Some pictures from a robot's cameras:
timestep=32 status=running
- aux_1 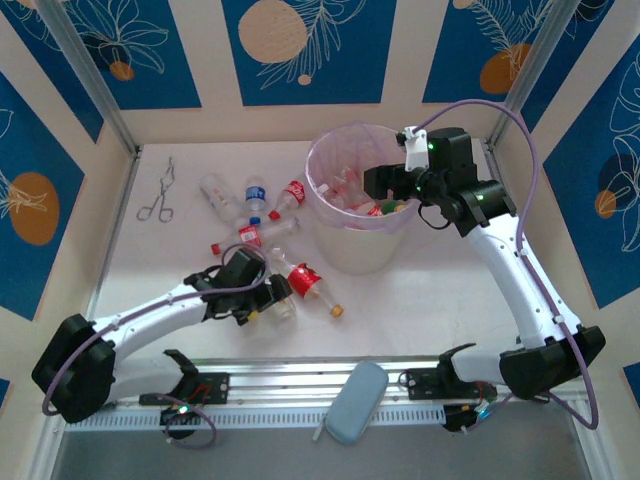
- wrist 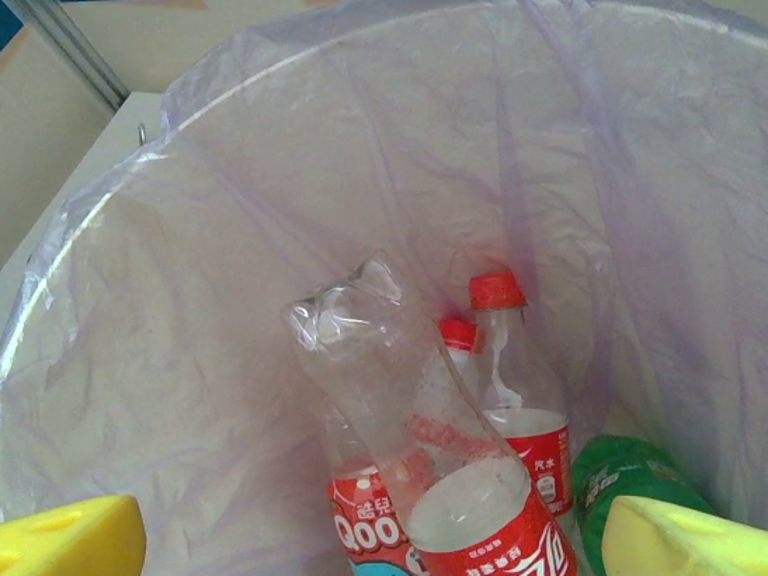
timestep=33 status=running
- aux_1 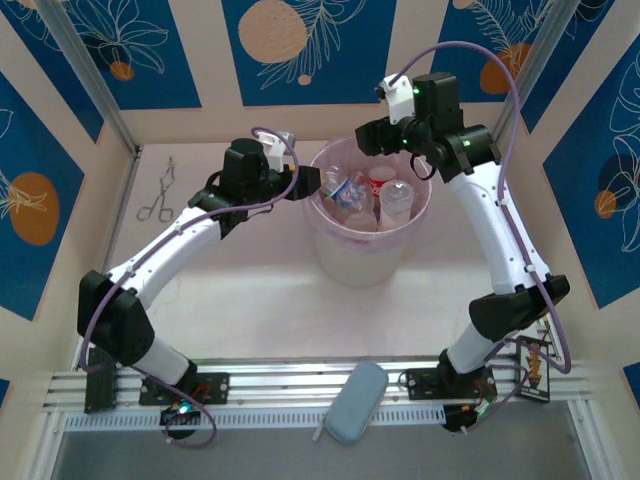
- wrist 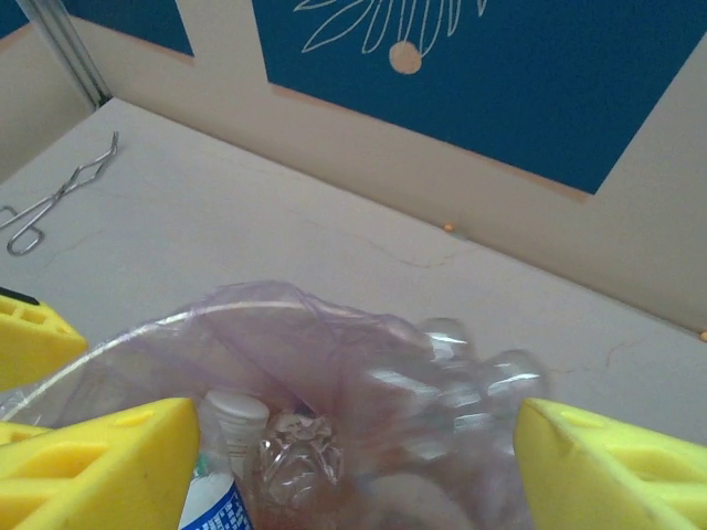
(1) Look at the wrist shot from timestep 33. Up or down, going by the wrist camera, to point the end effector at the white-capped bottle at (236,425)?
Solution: down
